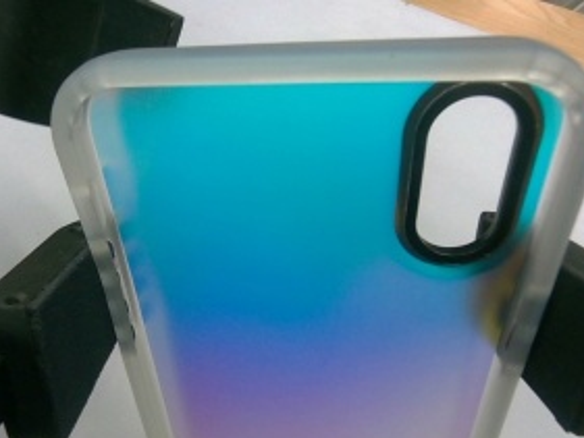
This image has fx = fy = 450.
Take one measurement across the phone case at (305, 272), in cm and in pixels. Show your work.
Physical span ≈ 7.2 cm
Endpoints: (103, 279), (558, 264)
Span in pixels = √((558 - 103)² + (279 - 264)²) = 455 px
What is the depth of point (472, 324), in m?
0.072
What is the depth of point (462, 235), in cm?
24.8
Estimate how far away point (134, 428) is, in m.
0.209
